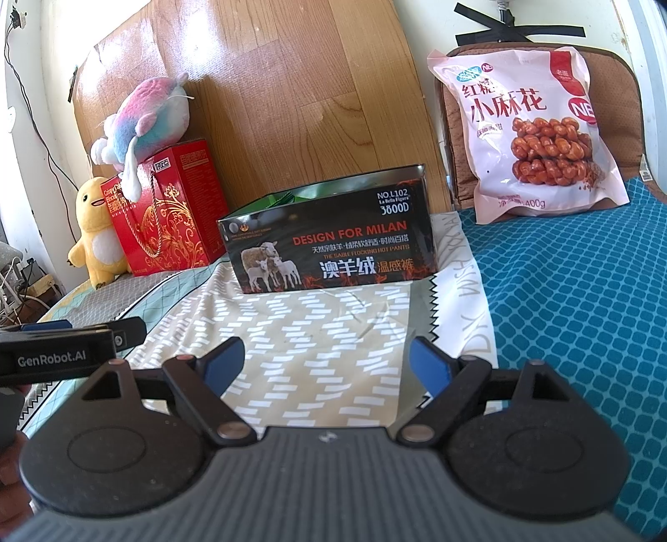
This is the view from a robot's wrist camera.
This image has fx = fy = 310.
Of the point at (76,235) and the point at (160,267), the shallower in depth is the point at (160,267).
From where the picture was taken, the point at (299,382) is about 7 inches away.
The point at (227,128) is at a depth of 18 inches.
